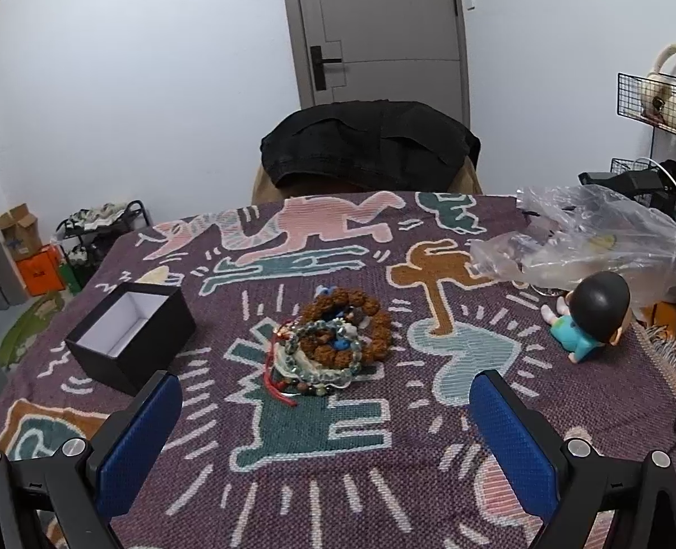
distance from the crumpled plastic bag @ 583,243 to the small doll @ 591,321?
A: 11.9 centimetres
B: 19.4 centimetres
A
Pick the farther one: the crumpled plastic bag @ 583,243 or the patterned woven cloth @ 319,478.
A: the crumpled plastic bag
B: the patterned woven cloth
A
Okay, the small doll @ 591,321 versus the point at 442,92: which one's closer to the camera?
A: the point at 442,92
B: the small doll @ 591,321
B
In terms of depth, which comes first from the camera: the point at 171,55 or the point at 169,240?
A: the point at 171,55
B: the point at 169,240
B
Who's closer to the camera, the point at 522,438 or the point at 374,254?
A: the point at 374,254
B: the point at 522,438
B
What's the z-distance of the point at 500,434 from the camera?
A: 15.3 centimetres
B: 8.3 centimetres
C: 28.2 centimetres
B
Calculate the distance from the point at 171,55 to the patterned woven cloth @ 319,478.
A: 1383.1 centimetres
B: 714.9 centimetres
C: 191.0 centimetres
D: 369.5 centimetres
C
